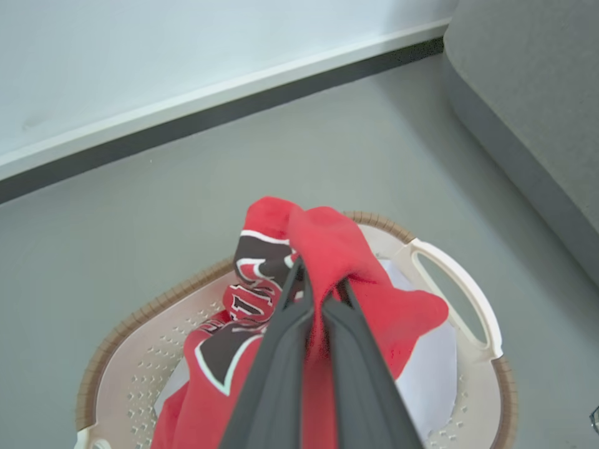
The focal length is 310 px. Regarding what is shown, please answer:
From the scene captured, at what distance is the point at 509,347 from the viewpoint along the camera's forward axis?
376mm

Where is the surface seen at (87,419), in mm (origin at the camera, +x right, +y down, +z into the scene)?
(-139, 128, 192)

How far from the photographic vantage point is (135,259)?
395mm

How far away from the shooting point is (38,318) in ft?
1.174

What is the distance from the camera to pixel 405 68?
0.576 metres

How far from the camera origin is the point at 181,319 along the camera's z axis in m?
0.256

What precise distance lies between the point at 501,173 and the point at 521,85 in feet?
0.564

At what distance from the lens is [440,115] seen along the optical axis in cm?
53.5

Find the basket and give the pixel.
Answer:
[125,325]

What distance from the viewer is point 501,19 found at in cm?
34.6

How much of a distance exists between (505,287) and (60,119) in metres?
0.623

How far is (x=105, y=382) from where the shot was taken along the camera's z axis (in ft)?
0.694

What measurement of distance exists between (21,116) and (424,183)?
1.760ft

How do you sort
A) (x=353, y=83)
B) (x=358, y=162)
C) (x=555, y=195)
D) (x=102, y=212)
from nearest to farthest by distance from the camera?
1. (x=555, y=195)
2. (x=102, y=212)
3. (x=358, y=162)
4. (x=353, y=83)

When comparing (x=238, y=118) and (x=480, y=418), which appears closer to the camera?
(x=480, y=418)

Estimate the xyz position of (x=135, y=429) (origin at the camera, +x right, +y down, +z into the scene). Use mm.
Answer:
(-132, 165, 235)

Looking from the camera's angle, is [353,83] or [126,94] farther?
[353,83]

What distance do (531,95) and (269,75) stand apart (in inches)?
13.51

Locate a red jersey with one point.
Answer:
[340, 247]
